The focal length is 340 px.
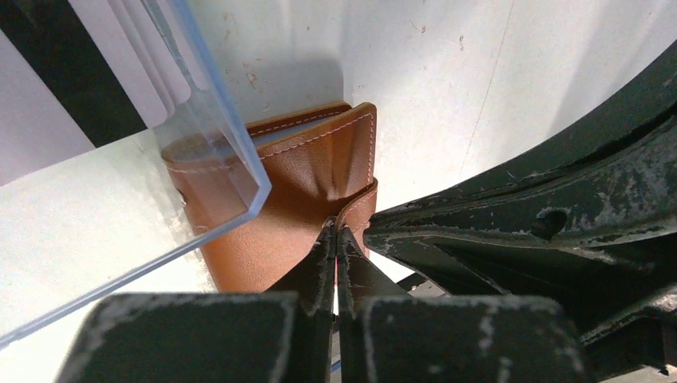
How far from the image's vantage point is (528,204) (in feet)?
0.301

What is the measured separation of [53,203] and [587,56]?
295mm

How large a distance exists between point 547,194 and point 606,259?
2.0cm

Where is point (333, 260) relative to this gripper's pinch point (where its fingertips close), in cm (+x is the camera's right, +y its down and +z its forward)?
(-0.1, 0.2, -4.4)

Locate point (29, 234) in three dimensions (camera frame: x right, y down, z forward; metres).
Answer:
(-0.098, 0.013, 0.107)

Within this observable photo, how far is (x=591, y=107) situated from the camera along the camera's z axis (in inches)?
10.81

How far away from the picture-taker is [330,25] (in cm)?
11.9

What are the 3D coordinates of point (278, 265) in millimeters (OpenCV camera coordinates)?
(-28, 32, 151)

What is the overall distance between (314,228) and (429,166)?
0.088m

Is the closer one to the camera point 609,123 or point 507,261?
point 609,123

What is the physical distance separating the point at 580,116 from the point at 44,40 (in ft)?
1.068

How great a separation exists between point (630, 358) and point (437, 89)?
0.126m

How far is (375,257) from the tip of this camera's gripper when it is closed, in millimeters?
90

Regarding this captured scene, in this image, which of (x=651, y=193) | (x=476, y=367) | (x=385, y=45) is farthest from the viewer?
(x=385, y=45)

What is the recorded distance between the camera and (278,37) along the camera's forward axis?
0.112 meters

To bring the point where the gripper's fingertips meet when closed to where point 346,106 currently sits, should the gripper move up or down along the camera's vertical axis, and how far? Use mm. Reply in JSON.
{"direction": "up", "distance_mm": 54}

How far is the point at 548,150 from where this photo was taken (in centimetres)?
9.7

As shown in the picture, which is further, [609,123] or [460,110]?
[460,110]

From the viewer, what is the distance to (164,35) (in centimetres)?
8.4

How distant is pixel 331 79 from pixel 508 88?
12.1 cm

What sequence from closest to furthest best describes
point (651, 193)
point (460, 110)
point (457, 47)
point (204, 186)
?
point (651, 193), point (204, 186), point (457, 47), point (460, 110)

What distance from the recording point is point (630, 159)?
0.072 m

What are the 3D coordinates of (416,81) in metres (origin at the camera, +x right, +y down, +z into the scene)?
(0.034, -0.050, 0.156)

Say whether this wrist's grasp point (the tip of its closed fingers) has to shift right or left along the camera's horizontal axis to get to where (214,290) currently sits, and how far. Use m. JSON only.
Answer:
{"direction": "left", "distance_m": 0.059}

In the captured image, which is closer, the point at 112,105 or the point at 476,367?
the point at 476,367

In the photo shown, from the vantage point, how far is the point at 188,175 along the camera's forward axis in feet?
0.360

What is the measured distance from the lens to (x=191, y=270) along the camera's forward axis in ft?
0.495
